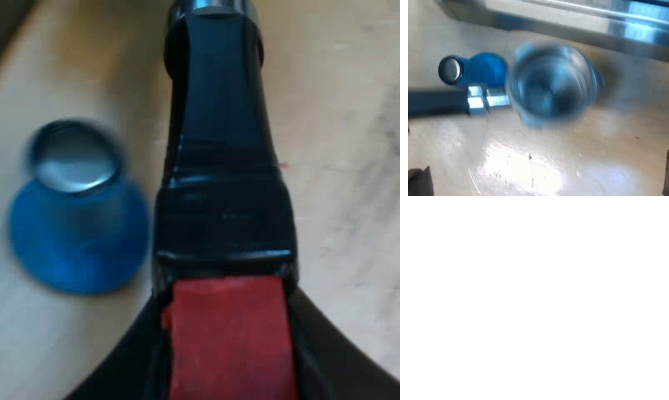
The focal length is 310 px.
closer one? point 639,8 / point 490,159
Point 639,8
what is distance of the steel-fronted espresso machine located at 576,14 to the camera
[m]
About 0.241 meters
Order point 470,46 and point 607,127 by distance to the camera: which is closest?
Point 607,127
how far between the steel-fronted espresso machine located at 576,14 and point 470,46
[m]
About 0.133 meters
